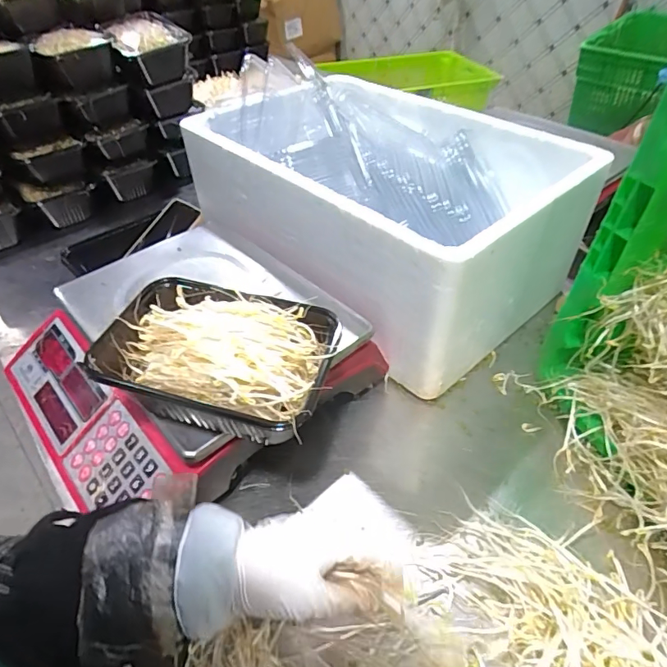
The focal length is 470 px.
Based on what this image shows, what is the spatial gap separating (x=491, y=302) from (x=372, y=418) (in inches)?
7.16

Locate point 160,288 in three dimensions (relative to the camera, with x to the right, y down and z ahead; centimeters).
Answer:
(-15.7, -4.1, 42.6)

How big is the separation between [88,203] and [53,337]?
1.530 feet

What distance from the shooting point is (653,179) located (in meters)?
0.375

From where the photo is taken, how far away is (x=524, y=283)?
0.545 meters

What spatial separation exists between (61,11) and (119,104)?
0.806 feet

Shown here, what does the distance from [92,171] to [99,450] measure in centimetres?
64.9

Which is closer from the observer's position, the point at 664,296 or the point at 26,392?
the point at 664,296

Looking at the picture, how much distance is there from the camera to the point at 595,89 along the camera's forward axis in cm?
145.4

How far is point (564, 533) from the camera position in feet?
1.386

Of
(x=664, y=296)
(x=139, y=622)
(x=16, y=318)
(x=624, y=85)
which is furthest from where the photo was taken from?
(x=624, y=85)

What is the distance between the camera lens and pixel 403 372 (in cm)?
53.9

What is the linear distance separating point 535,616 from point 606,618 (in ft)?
0.179

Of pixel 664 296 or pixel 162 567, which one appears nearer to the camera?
pixel 162 567

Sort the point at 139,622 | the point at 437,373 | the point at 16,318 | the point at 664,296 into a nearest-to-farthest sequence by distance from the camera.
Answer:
the point at 139,622
the point at 664,296
the point at 437,373
the point at 16,318

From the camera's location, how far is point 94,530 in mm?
292

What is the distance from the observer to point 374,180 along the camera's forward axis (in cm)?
63.1

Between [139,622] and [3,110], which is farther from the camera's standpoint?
[3,110]

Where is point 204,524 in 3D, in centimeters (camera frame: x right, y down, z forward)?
(-8.5, 12.5, 30.8)

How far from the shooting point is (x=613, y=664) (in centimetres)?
34.0

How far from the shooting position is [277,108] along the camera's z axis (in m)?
0.781

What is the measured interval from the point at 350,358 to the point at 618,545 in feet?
0.961

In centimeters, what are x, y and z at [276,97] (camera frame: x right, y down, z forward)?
(-9.1, -38.0, 75.5)
